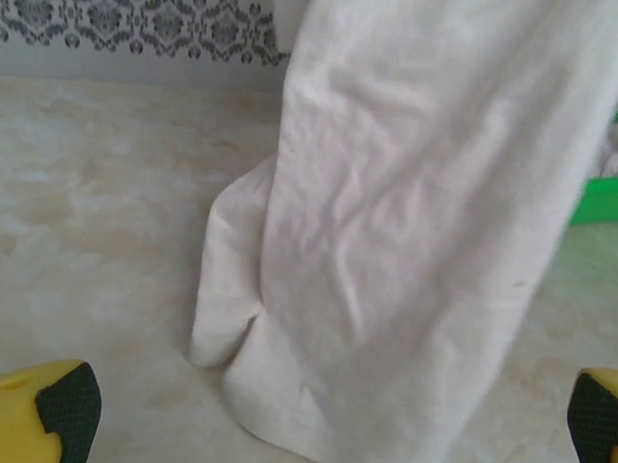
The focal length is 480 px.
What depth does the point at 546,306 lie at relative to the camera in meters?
0.43

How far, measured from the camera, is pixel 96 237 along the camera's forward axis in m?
0.36

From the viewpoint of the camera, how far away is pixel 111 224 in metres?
0.37

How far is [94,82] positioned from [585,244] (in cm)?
56.4

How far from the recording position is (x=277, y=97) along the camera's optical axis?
22.92 inches

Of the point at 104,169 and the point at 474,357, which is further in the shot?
the point at 104,169

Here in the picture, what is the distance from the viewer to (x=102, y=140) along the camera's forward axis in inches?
17.19

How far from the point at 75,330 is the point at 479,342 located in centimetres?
23.7

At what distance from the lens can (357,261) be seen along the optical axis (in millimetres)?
241

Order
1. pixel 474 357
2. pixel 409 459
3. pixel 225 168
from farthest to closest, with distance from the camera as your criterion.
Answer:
pixel 225 168 > pixel 409 459 > pixel 474 357

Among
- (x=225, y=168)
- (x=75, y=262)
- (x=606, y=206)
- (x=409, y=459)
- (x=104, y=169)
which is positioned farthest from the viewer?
(x=606, y=206)

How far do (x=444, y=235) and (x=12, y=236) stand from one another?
0.967ft

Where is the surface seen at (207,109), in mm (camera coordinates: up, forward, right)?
(134, 521, -111)

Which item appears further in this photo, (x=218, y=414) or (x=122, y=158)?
(x=122, y=158)

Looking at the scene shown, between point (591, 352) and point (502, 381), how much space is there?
0.354ft

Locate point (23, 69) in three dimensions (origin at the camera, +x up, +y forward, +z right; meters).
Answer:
(0.161, 0.473, -0.282)

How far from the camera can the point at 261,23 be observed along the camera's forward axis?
522 mm

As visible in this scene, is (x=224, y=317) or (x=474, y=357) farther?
(x=224, y=317)

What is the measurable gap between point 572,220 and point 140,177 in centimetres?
45.3

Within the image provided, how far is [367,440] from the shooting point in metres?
0.26

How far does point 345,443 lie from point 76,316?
0.18m

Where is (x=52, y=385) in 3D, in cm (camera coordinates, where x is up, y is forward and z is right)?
(-2.6, 8.4, -4.4)

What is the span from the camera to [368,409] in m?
0.25
